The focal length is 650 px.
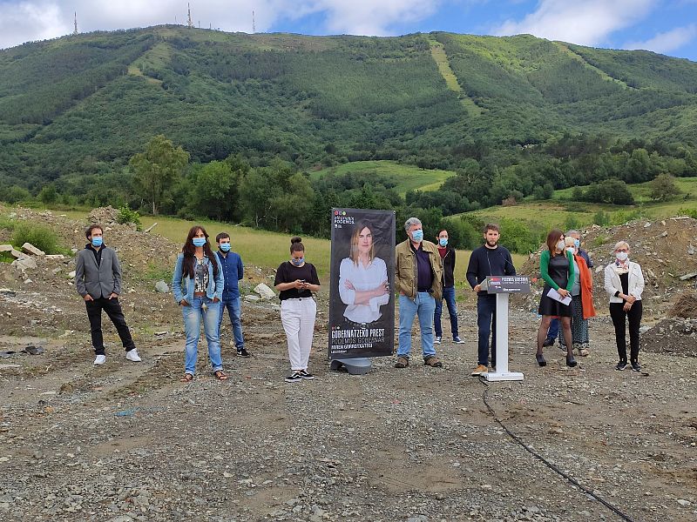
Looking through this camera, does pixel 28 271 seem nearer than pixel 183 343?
No

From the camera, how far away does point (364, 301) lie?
28.7 feet

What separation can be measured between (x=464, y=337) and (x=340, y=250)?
5.10 meters

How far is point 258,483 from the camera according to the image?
4.87 meters

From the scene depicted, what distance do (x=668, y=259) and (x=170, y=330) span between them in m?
14.7

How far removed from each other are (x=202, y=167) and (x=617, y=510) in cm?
6705

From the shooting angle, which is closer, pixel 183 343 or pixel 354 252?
pixel 354 252

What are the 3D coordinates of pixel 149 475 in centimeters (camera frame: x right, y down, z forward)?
(-153, 166, 498)

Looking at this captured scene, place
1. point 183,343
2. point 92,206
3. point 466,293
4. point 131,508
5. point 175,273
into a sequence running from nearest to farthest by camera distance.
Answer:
point 131,508, point 175,273, point 183,343, point 466,293, point 92,206

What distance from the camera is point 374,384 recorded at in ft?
26.8

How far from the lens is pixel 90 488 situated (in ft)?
15.5

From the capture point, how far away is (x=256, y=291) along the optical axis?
1991 cm

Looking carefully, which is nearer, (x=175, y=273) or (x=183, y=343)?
(x=175, y=273)

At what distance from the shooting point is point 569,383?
8.25m

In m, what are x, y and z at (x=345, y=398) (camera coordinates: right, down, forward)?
(-0.04, 1.59, 7.50)

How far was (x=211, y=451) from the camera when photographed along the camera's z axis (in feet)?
18.3

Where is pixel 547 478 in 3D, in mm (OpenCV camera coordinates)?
(1536, 1677, 4980)

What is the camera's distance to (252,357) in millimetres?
10312

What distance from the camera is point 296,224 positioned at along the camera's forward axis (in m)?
55.1

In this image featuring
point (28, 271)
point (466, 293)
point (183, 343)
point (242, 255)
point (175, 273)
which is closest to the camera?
point (175, 273)

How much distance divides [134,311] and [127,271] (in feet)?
14.2

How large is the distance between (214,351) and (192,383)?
0.54 metres

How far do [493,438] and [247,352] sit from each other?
18.0 ft
